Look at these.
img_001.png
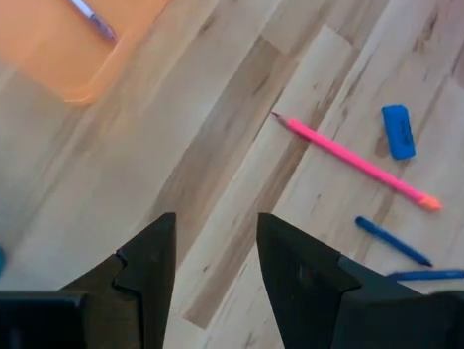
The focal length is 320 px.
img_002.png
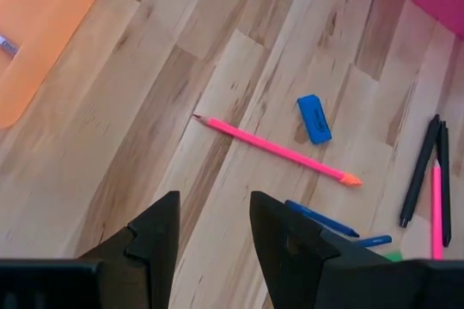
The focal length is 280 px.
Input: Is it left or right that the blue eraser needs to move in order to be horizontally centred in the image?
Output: left
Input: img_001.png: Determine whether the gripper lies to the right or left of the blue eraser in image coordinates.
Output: left
